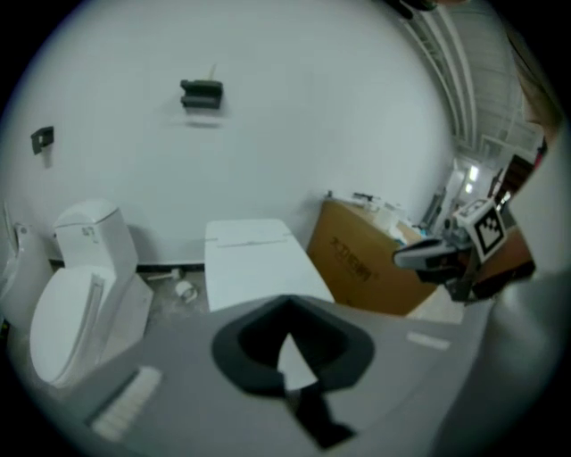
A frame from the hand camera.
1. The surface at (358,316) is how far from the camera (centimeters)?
The surface at (358,316) sits about 6.0 cm away.
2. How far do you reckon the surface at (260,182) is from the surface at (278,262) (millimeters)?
Around 466 mm.
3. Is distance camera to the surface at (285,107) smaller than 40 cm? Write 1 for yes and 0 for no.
0
